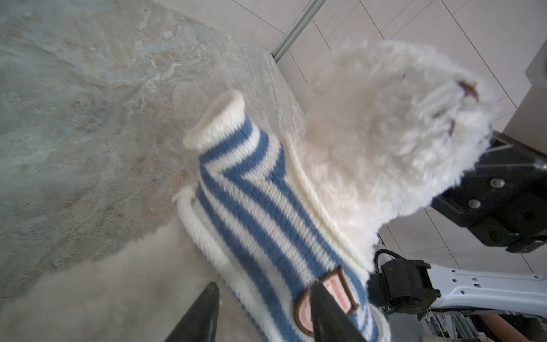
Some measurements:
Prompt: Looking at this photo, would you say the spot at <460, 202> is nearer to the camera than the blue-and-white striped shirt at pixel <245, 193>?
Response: No.

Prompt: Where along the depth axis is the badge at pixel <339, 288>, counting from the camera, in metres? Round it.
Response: Approximately 0.10 m.

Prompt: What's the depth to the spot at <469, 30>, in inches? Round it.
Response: Approximately 19 in.

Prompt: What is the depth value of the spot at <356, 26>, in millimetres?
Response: Approximately 622 mm.

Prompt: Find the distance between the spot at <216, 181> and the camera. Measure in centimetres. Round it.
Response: Approximately 11 cm.

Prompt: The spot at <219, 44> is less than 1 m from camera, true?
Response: Yes.

